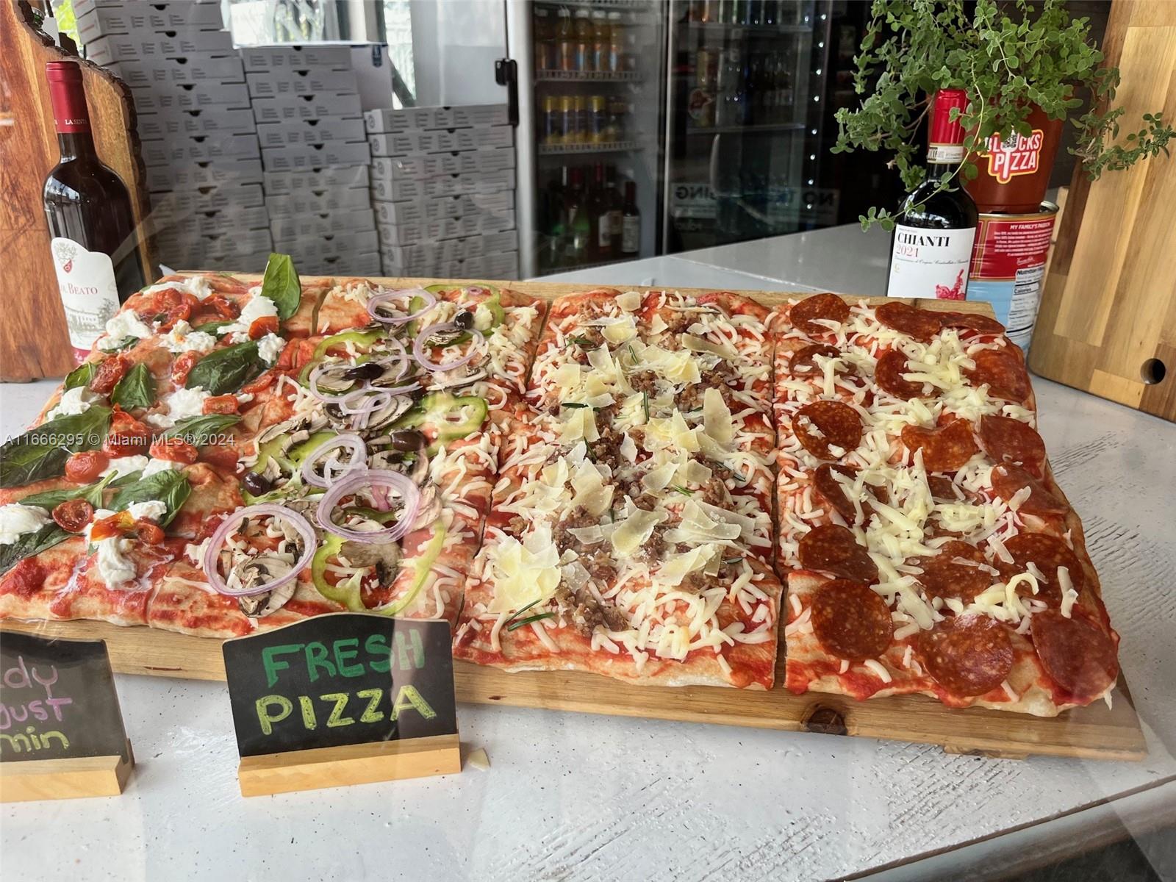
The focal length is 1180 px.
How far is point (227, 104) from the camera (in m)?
1.49
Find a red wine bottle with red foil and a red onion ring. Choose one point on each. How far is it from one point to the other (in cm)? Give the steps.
Red wine bottle with red foil: pixel (86, 219), depth ~ 111.2 cm
Red onion ring: pixel (234, 526), depth ~ 89.3 cm
Offset across the image ~ 34.2 cm
Depth offset = 111.2 - 89.3 = 21.9 cm
Total distance = sqrt(offset across the image**2 + depth offset**2) = sqrt(34.2**2 + 21.9**2) = 40.6 cm
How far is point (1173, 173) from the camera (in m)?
1.27
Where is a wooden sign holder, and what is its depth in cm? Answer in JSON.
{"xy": [350, 766], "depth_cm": 81.0}
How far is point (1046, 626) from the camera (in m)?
0.90
